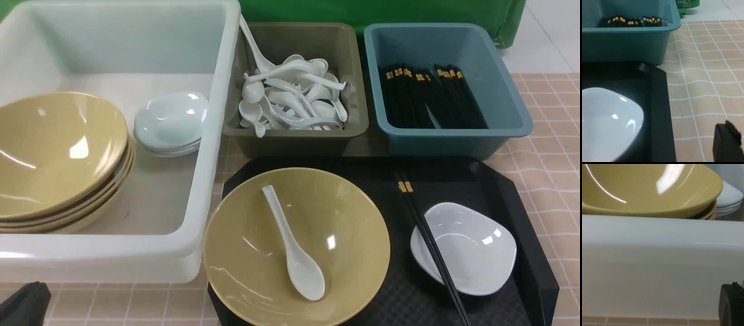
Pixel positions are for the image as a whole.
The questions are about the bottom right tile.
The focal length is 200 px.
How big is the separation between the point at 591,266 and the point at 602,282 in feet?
0.081

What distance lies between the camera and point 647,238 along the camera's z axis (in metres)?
0.132

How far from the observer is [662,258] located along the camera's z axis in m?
0.139

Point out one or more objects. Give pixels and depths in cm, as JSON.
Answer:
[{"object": "white plastic box", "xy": [661, 265], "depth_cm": 14.7}]

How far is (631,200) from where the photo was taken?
324 mm

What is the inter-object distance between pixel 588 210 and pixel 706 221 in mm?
105

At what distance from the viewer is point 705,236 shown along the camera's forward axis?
5.26 inches

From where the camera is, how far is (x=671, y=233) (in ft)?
0.443

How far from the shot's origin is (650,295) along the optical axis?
194 millimetres

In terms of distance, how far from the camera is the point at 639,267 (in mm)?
159

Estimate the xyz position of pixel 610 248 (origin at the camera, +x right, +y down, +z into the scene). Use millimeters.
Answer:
(-35, 2, 132)

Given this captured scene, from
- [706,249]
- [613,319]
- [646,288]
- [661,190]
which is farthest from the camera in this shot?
[661,190]

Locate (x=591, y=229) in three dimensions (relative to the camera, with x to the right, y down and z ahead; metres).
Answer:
(-0.048, -0.011, 0.136)

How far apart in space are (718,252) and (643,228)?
5.2 centimetres

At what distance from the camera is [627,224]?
0.462 ft

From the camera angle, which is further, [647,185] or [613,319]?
[647,185]

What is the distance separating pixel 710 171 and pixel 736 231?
0.174m

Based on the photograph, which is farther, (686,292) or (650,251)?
(686,292)
